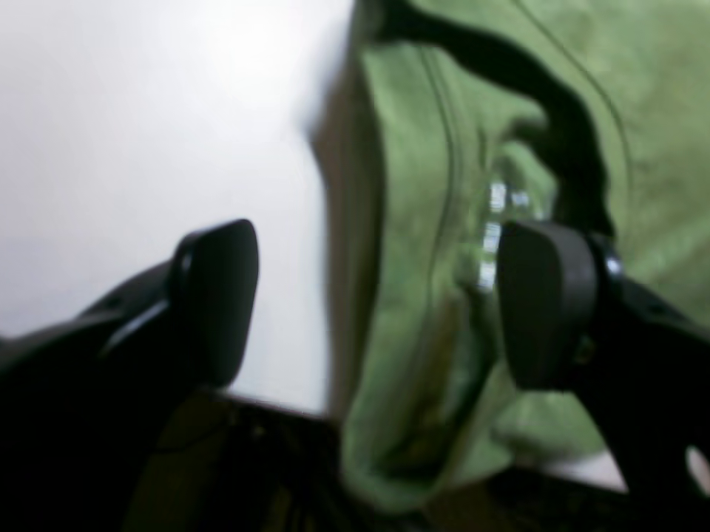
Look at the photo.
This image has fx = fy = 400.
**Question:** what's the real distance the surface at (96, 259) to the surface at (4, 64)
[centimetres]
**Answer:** 6.0 cm.

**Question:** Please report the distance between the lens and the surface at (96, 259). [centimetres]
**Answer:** 12.5 cm.

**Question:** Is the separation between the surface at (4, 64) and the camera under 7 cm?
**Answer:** No.

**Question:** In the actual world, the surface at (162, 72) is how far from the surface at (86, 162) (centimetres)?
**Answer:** 3.8 cm.

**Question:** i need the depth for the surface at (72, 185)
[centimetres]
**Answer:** 12.4 cm.

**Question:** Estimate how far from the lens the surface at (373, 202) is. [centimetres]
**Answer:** 12.5 cm.

